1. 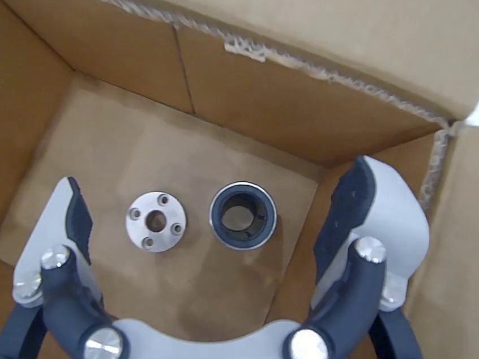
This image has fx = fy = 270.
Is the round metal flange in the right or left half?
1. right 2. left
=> 2
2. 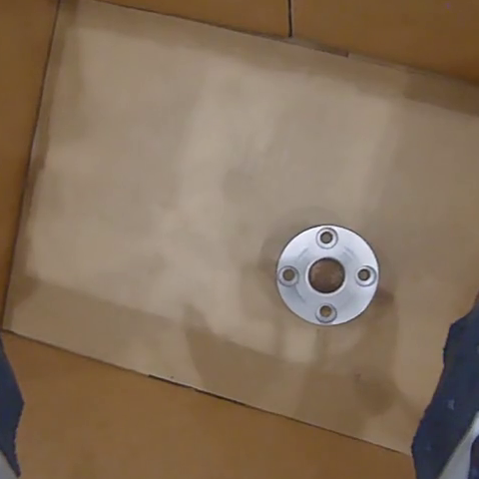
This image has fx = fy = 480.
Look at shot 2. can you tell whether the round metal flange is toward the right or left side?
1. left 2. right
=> 2
